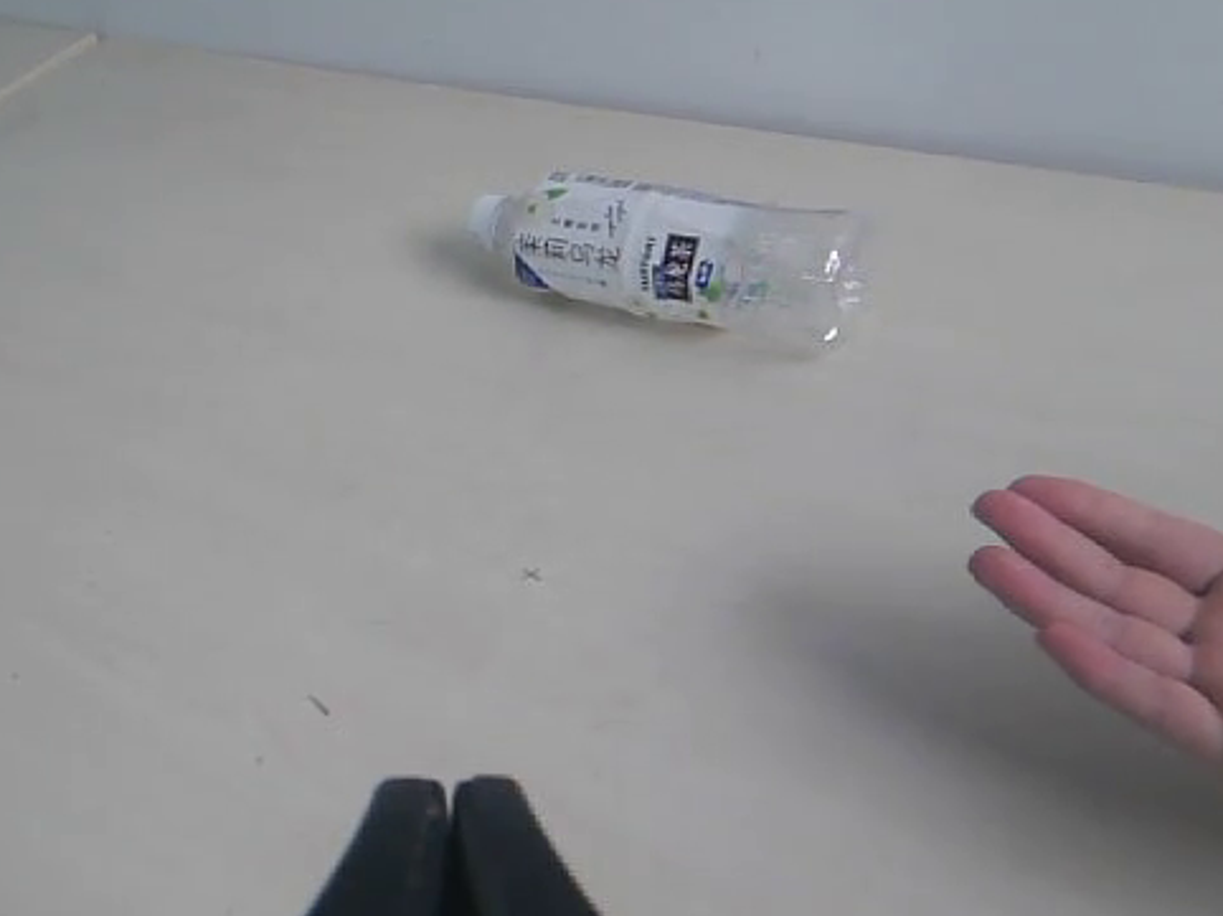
Along its longest axis, the bottle at (653, 252) measures 20.4 centimeters.
Straight-line distance, the palm at (1137, 597) to the bottle at (653, 252): 28.8 centimeters.
Edge to edge, the bottle at (653, 252) spans 6.0 centimeters.
The bottle at (653, 252) lies at roughly 58.8 centimeters from the camera.
